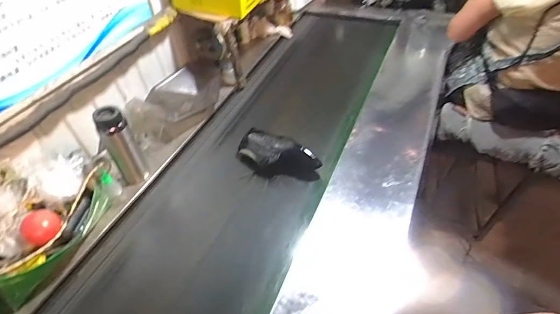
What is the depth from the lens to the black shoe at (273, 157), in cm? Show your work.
Opposite edges: (236, 152), (320, 176)
Physical size across the view ≈ 26.8 cm
Size in the image = √((320 − 236)² + (176 − 152)²) = 87 px
Focal length ≈ 350 px
Depth = focal length × physical size ÷ size in the image = 350 × 26.8 ÷ 87 = 107.8 cm
